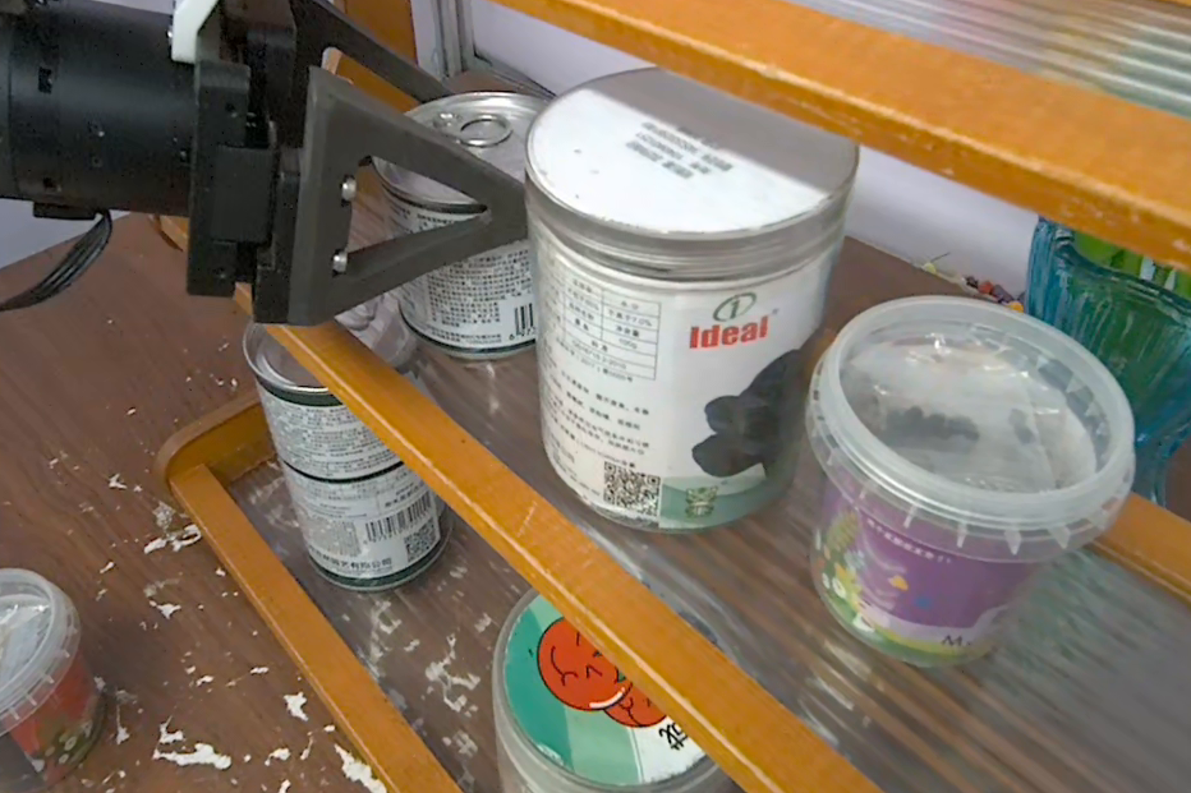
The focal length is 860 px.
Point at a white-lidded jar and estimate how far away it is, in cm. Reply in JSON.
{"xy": [681, 192], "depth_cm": 20.4}
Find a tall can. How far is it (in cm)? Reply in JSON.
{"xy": [367, 511], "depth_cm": 37.5}
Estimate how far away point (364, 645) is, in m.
0.403
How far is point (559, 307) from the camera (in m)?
0.228
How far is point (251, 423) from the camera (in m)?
0.471
